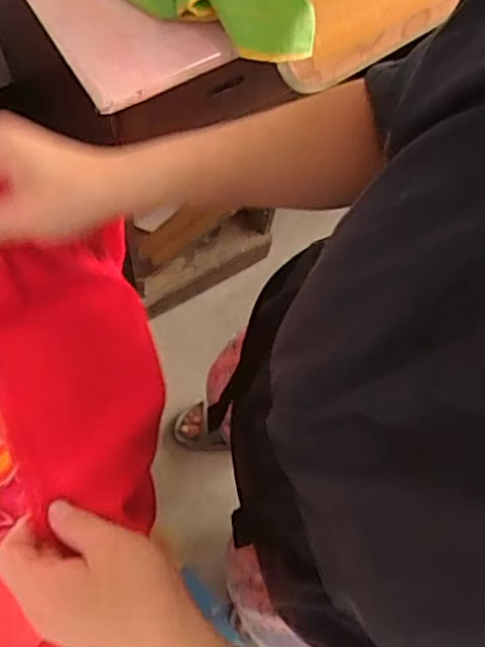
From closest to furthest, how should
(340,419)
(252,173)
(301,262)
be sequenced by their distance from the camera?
(340,419)
(252,173)
(301,262)

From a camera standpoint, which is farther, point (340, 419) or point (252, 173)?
point (252, 173)

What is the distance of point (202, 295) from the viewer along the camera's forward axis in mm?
1645

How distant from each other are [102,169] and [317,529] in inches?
9.62

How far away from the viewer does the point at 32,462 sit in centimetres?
39.3

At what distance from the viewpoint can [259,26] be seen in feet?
2.507

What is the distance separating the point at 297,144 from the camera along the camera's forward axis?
0.443 m

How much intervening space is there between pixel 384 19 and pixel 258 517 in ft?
2.392

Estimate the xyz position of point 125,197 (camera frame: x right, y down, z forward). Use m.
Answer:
(-0.076, -0.081, 0.395)

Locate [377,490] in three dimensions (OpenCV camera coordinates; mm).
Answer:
(58, 72, 286)

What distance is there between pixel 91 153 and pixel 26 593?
0.259 meters

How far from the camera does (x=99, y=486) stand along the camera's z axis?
0.398m

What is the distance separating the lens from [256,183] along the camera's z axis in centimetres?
44.5

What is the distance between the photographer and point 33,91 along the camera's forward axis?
1.617 meters

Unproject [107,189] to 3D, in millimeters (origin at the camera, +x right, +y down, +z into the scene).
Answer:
(-86, -84, 387)

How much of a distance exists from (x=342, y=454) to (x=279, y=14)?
2.056 feet

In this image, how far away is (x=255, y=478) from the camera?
51.3cm

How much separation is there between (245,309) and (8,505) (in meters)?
1.001

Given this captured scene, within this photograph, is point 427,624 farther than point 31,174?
No

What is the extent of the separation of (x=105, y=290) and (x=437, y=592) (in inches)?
15.43

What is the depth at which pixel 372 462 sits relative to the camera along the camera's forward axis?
0.291 metres

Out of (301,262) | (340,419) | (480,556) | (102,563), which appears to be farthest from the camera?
(301,262)

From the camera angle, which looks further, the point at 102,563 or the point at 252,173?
the point at 252,173
